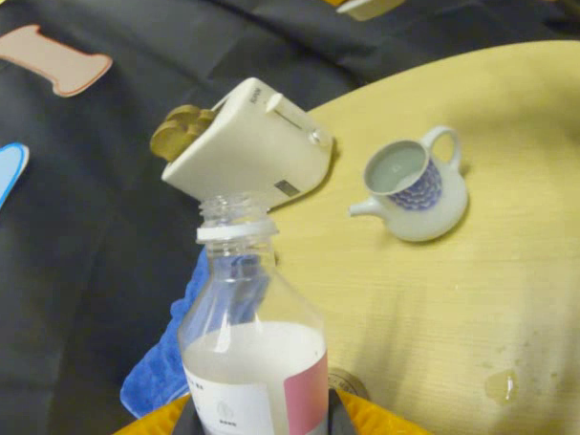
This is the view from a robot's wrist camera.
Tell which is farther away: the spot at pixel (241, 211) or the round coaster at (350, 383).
the round coaster at (350, 383)
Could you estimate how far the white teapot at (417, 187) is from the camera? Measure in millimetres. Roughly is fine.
191 mm
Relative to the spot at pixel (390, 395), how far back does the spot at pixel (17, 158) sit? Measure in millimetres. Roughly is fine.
146 mm
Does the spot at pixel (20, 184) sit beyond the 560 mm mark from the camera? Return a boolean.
false
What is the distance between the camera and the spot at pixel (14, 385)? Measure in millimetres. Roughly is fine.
238 mm
